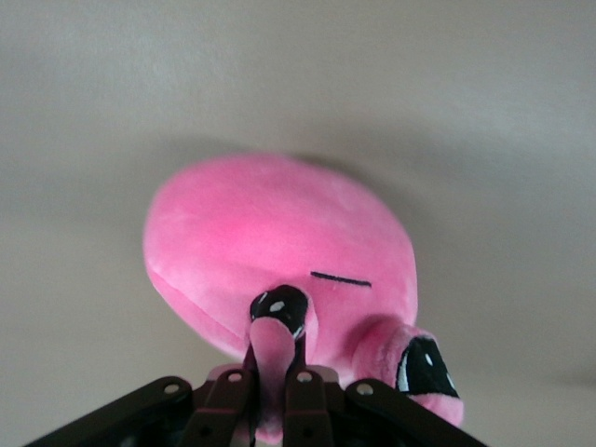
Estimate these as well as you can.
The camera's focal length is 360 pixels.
What is the depth value of pixel (81, 413)? (Unit: inches)

16.3

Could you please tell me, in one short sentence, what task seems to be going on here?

The gripper appears to be grasping a pink plush toy, perhaps to pick it up or move it.

Which sits further from the lens, pixel (441, 422) or pixel (14, 230)?

pixel (14, 230)

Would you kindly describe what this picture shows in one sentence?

A soft, rounded pink plush toy with black-and-white eye-like patches and a short dark stitched line is pinched by a black gripper in front of a plain greyish background.

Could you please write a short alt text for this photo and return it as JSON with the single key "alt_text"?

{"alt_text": "A black gripper holding a pink plush toy with black and white details against a plain greyish surface."}

Is it the toy at (270, 233) or pixel (571, 20) that's farther from the camera?

pixel (571, 20)

